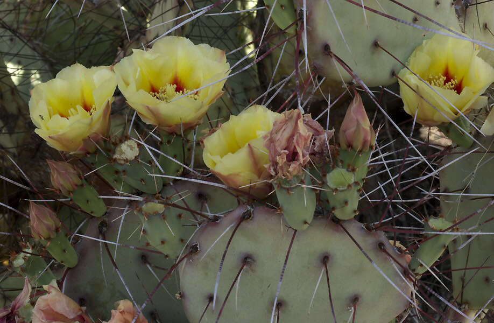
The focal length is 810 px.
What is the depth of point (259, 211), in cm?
49.4
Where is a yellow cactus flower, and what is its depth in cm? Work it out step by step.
Position in the image: (172, 81)
Endpoints: (121, 91), (229, 71)
Size in the image = sqrt((229 - 121)**2 + (91 - 71)**2) = 110 px
Real size ~ 7.0 cm
Depth = focal length * real size / size in the image = 810 * 7.0 / 110 = 51.5 cm
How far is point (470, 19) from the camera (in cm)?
62.5
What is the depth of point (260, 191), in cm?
50.1
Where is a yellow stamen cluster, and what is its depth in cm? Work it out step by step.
Position in the image: (172, 93)
Endpoints: (152, 92), (198, 96)
Size in the image = sqrt((198 - 152)**2 + (96 - 92)**2) = 46 px
Real size ~ 3.0 cm
Depth = focal length * real size / size in the image = 810 * 3.0 / 46 = 52.8 cm
